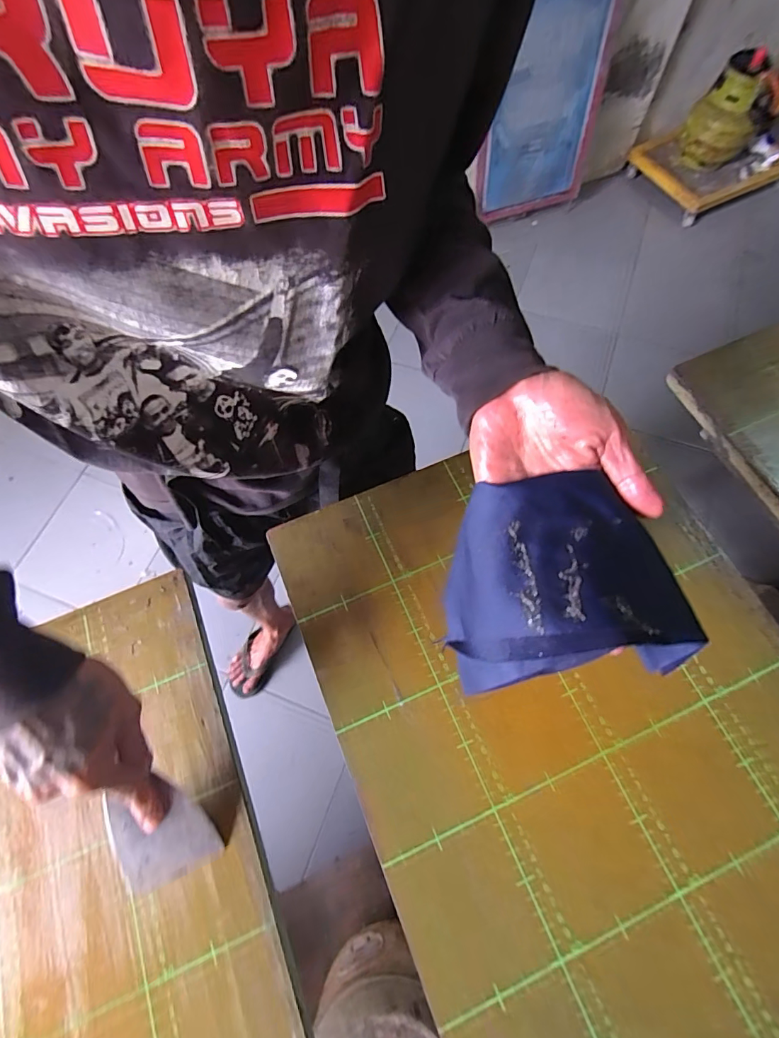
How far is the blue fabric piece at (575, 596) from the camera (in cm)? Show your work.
Edge pixels: (446, 637), (707, 637)
True size: about 17.5 cm
Size in pixels = 707 - 446 = 261 px
Focal length: about 450 px
Depth = focal length * true size / size in pixels = 450 * 17.5 / 261 = 30.2 cm
